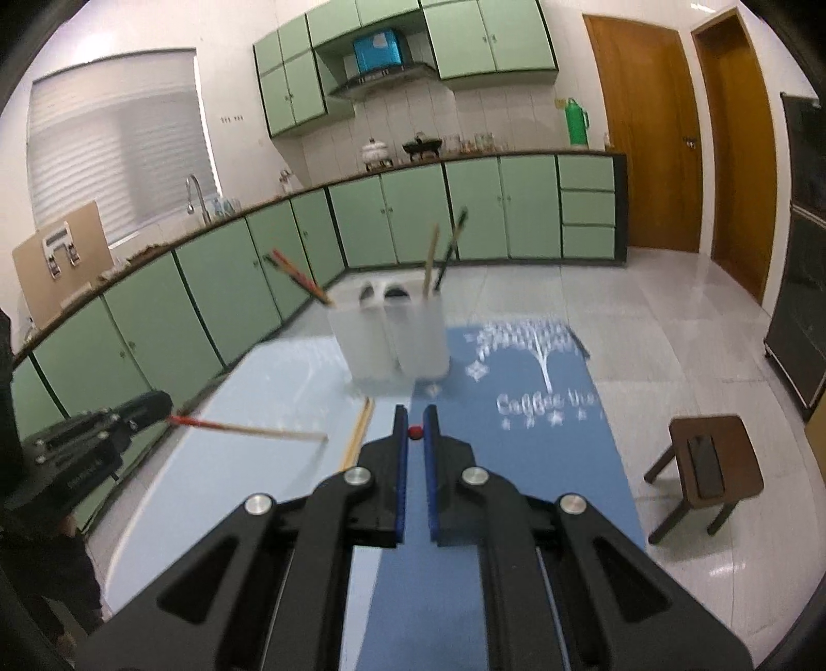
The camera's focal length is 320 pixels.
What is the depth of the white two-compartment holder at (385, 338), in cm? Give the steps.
Real size ≈ 14.2 cm
Edges: (336, 338), (444, 322)
Apparent size = √((444 − 336)² + (338 − 322)²) = 109 px
Distance from the camera = focal length × real size ÷ apparent size = 320 × 14.2 ÷ 109 = 41.7 cm
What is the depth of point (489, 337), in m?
0.48
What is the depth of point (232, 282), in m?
1.50
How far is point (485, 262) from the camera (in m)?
2.15
